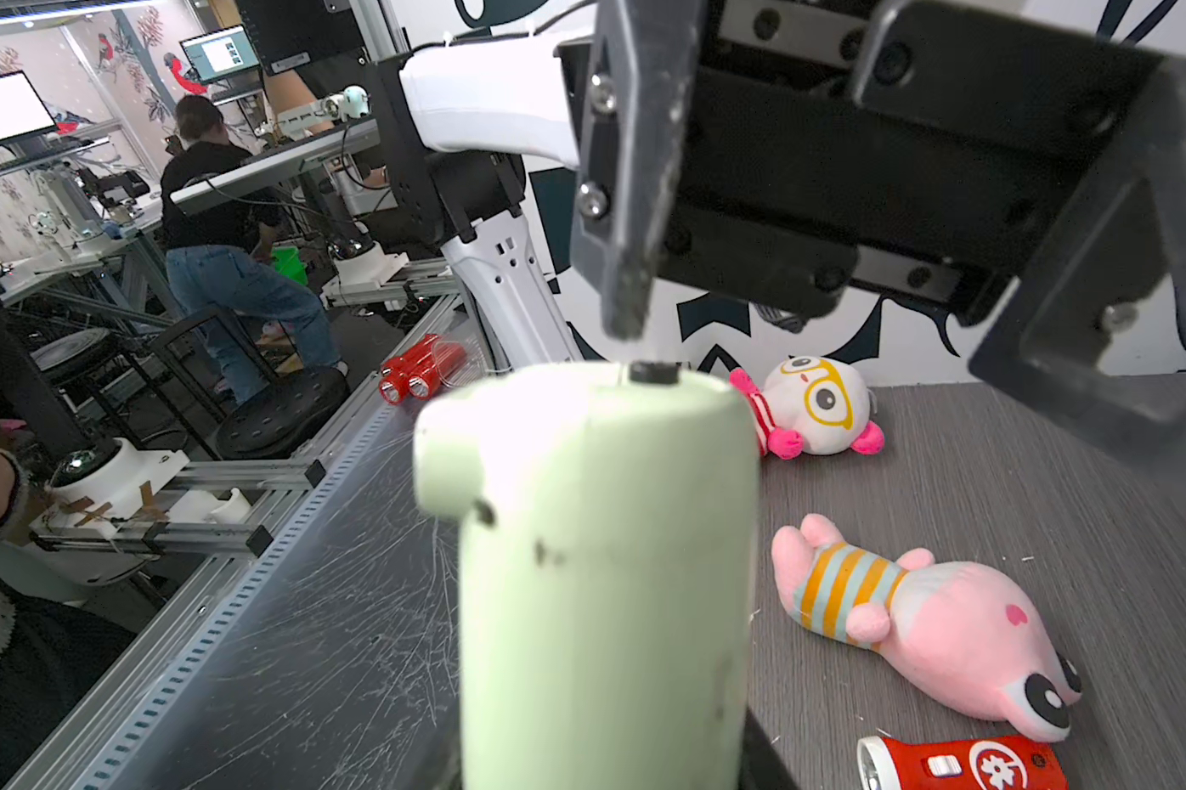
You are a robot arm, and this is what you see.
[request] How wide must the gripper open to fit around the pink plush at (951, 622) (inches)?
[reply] 3.4 inches
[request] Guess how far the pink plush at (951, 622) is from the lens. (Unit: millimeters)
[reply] 387 millimeters
